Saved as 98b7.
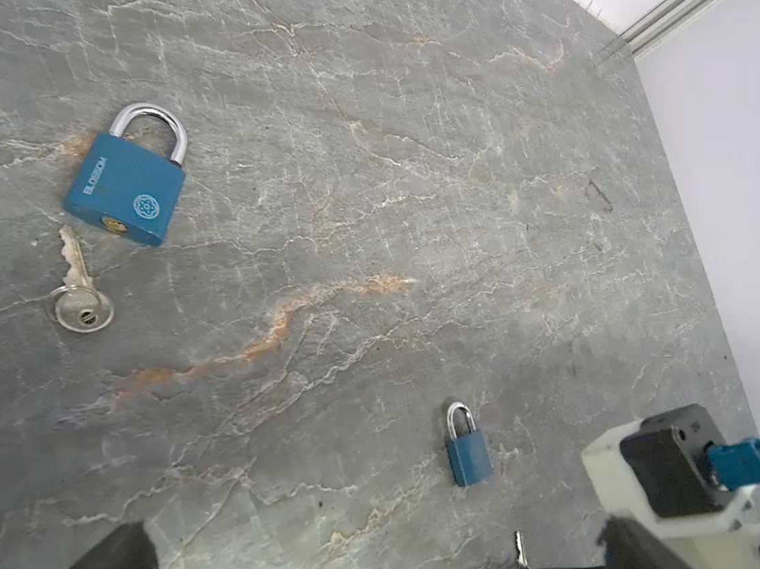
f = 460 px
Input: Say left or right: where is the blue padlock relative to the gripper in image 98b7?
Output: Left
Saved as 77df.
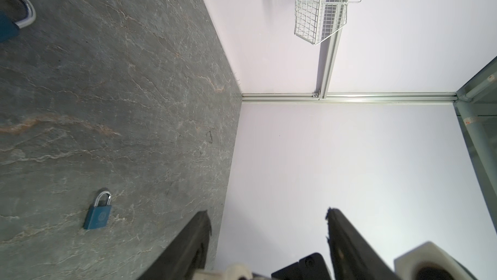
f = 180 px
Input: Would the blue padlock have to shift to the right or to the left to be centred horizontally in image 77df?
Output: Right
